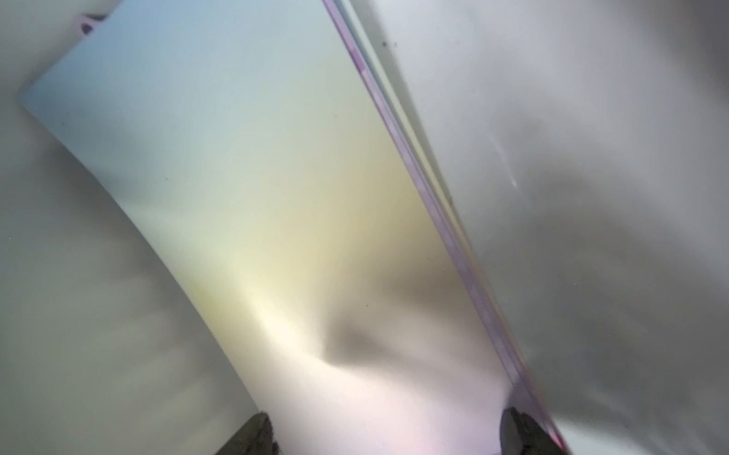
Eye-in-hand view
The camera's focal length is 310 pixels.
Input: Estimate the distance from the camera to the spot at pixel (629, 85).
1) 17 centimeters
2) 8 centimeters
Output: 2) 8 centimeters
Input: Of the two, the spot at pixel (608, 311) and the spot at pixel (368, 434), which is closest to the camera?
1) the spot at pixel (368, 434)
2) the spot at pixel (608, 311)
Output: 2) the spot at pixel (608, 311)
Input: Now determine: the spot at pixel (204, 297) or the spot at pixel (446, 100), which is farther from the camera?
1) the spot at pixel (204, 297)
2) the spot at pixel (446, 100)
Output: 1) the spot at pixel (204, 297)
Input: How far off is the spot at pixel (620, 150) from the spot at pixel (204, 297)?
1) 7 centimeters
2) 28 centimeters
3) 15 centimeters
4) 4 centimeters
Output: 3) 15 centimeters
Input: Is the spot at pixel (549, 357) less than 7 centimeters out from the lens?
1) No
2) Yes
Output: 1) No
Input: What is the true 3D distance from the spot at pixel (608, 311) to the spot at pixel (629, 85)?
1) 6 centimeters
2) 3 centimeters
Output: 1) 6 centimeters
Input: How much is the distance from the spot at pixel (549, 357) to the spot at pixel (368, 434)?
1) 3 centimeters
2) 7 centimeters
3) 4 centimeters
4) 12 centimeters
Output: 2) 7 centimeters
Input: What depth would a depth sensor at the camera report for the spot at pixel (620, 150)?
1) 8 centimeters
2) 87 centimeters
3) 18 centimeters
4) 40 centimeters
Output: 1) 8 centimeters
